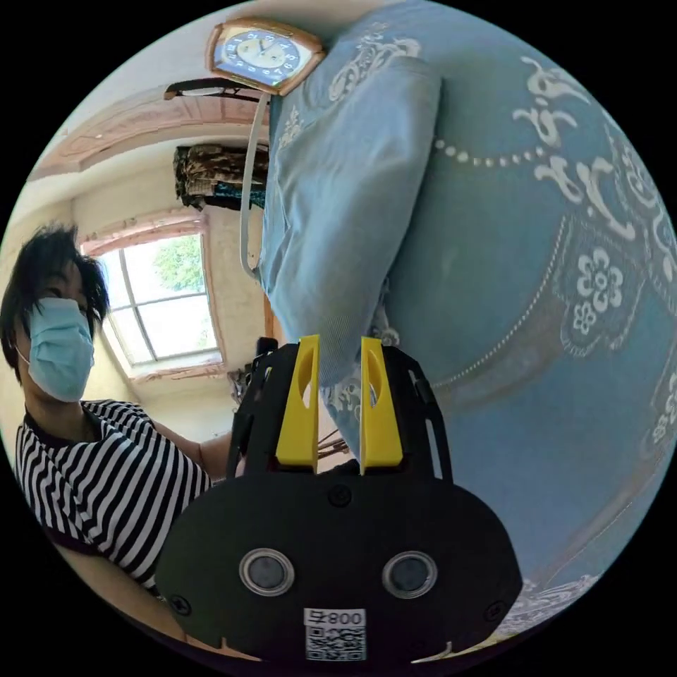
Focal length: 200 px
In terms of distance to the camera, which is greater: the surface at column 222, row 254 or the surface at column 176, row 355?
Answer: The surface at column 176, row 355.
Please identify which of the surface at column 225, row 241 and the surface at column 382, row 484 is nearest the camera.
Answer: The surface at column 382, row 484.
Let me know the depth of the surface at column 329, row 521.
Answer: 0.04 m.
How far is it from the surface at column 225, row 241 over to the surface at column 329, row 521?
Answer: 3.14 m.
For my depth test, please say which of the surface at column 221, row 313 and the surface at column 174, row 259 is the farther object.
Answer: The surface at column 221, row 313.
